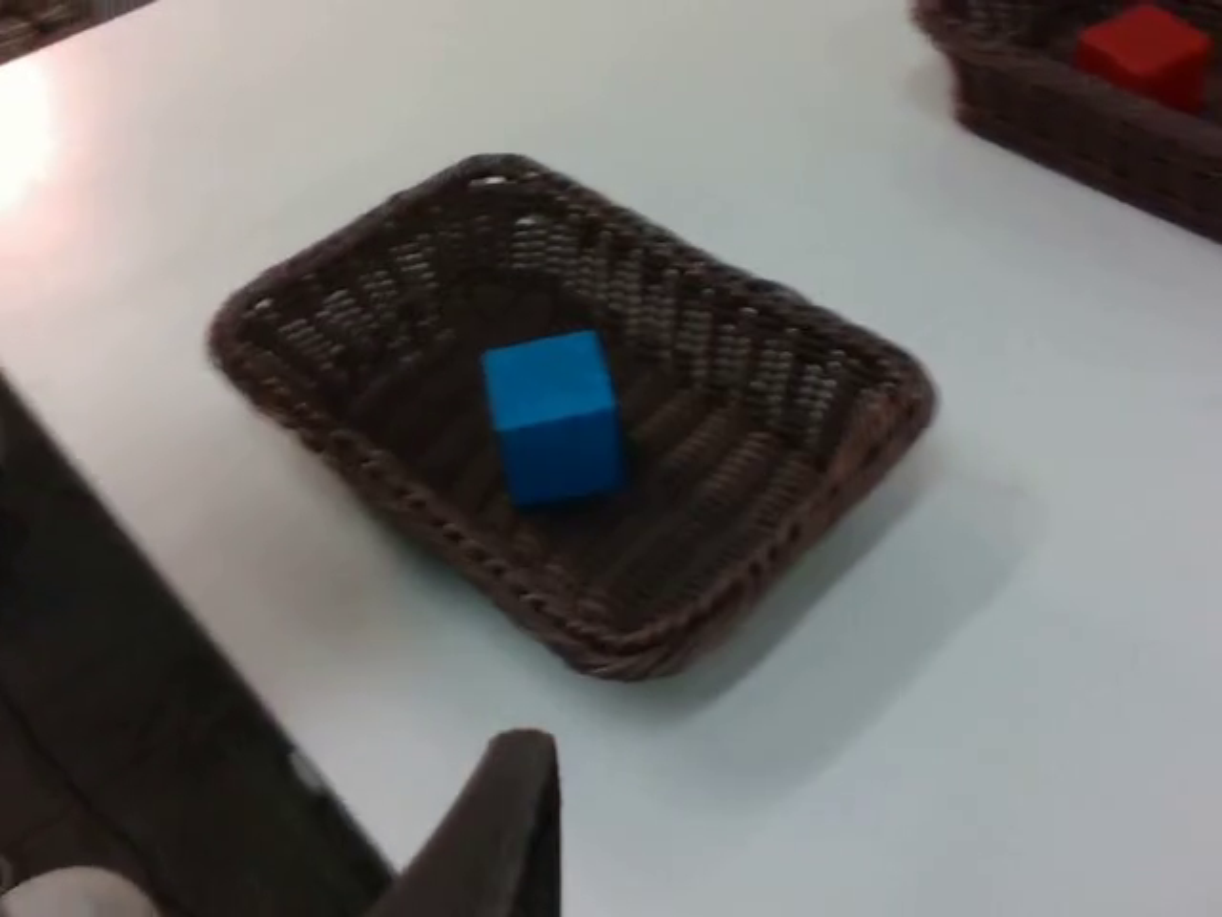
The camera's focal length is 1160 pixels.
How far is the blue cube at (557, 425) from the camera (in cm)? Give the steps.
Actual span ≈ 7.0 cm
Edge pixels: (540, 338), (572, 498)
Apparent span = sqrt((572 - 540)^2 + (498 - 338)^2) = 163 px
Depth = focal length * actual span / apparent span = 1160 * 7.0 / 163 = 49.8 cm
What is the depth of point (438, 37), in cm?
81.9
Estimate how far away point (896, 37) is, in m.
0.771
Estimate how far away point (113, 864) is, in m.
1.233
